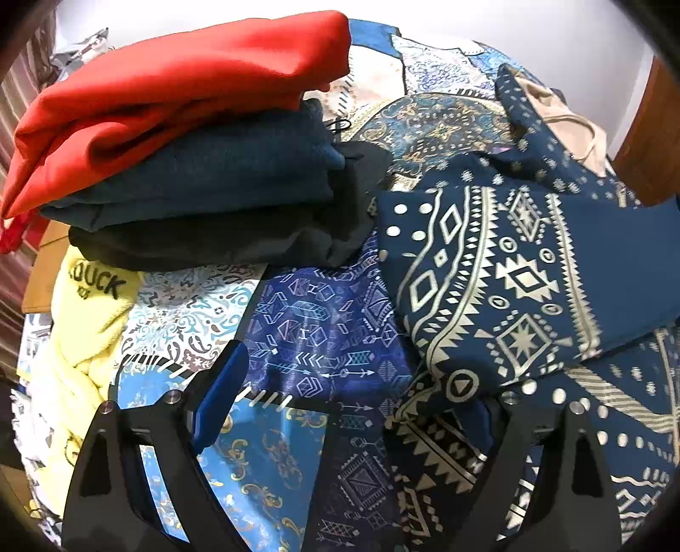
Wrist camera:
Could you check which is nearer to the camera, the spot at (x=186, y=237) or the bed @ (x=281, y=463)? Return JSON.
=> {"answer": "bed @ (x=281, y=463)"}
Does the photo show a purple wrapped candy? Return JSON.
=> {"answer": false}
